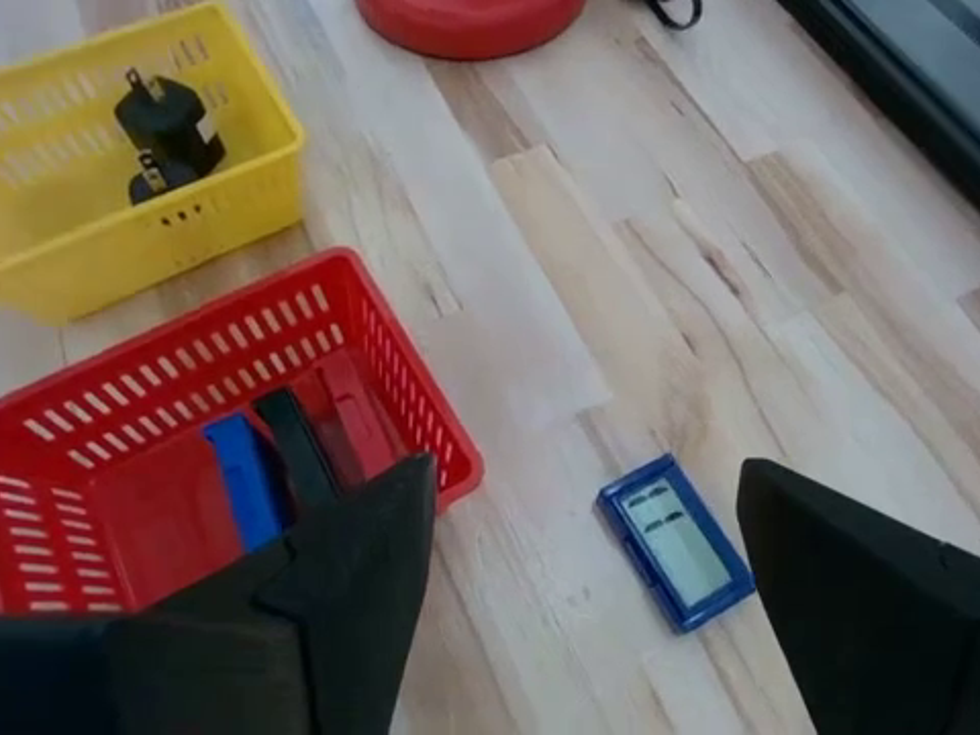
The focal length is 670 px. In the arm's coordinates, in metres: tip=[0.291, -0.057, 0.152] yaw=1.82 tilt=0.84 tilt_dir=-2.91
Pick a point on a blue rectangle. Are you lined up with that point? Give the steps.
Blue rectangle: pixel (676, 542)
Spot straight below the gripper: (546, 621)
Error right in the picture ≈ 0.051 m
Error up in the picture ≈ 0.028 m
Picture right, in the arm's axes = (cos(yaw), sin(yaw)) = (cos(1.82), sin(1.82)) = (-0.247, 0.969)
Picture up, in the arm's axes = (-sin(yaw), cos(yaw)) = (-0.969, -0.247)
Move = error right * picture right + error up * picture up = 0.051 * (-0.247, 0.969) + 0.028 * (-0.969, -0.247) = (-0.040, 0.043) m
Target = tip + move = (0.291, -0.057) + (-0.040, 0.043) = (0.251, -0.014) m
Distance to move = sqrt((-0.040)^2 + 0.043^2) = 0.059 m
Lined up (within 0.02 m)? 0.059 >= 0.02, so no
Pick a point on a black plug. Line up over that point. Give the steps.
Black plug: pixel (158, 125)
Spot straight below the gripper: (546, 621)
Error right in the picture ≈ -0.181 m
Error up in the picture ≈ 0.211 m
Picture right, in the arm's axes = (cos(yaw), sin(yaw)) = (cos(1.82), sin(1.82)) = (-0.247, 0.969)
Picture up, in the arm's axes = (-sin(yaw), cos(yaw)) = (-0.969, -0.247)
Move = error right * picture right + error up * picture up = -0.181 * (-0.247, 0.969) + 0.211 * (-0.969, -0.247) = (-0.160, -0.228) m
Target = tip + move = (0.291, -0.057) + (-0.160, -0.228) = (0.131, -0.285) m
Distance to move = sqrt((-0.160)^2 + (-0.228)^2) = 0.279 m
Lined up already (within 0.02 m)? 0.279 >= 0.02, so no
